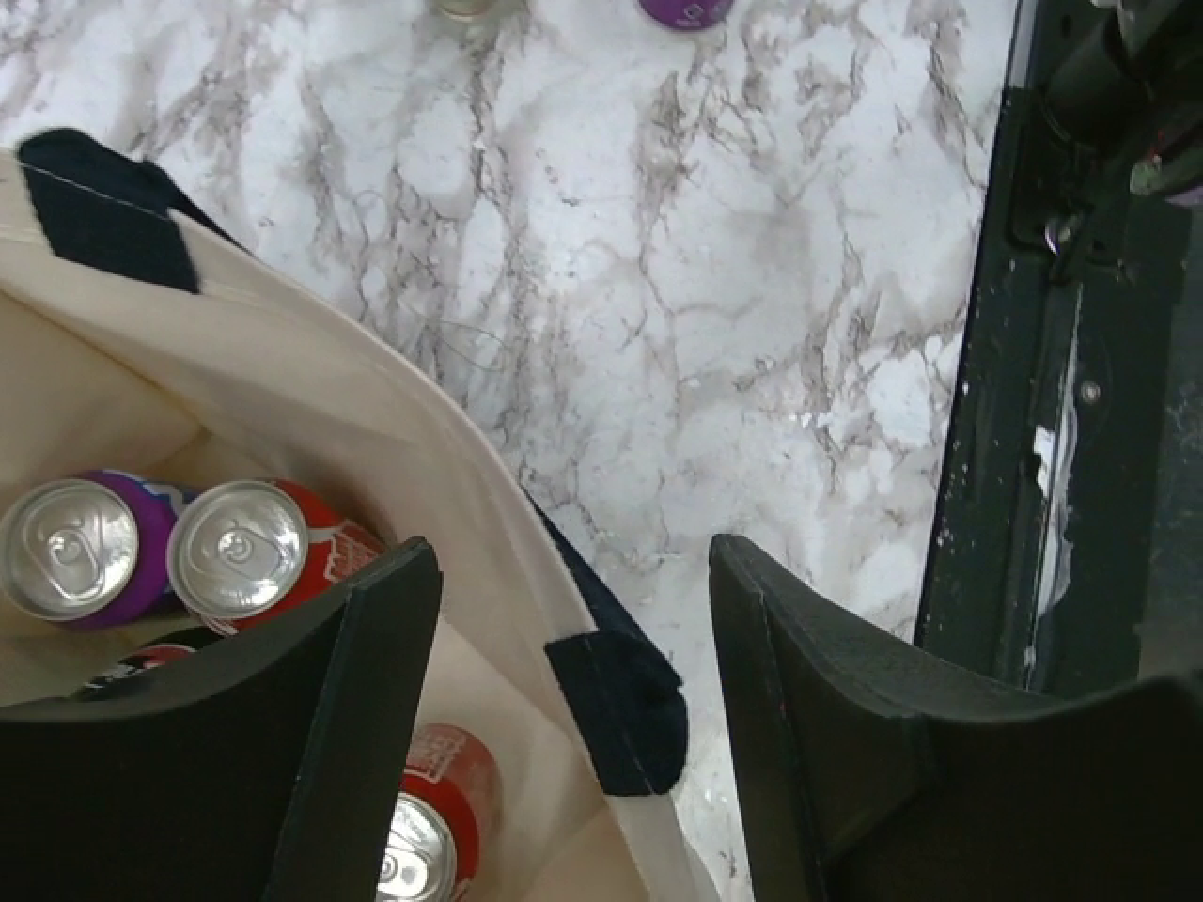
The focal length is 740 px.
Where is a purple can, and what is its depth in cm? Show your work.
Location: (85, 536)
Edge pixels: (72, 626), (106, 470)
Apparent size = √((106 - 72)² + (626 - 470)²) = 160 px
True size ≈ 6.0 cm
Depth = focal length · true size / apparent size = 740 · 6.0 / 160 = 27.8 cm
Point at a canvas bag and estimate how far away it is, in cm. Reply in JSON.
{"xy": [156, 299], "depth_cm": 19.9}
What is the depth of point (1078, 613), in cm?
41.2
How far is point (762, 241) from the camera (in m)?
0.442
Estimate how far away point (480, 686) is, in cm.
38.8
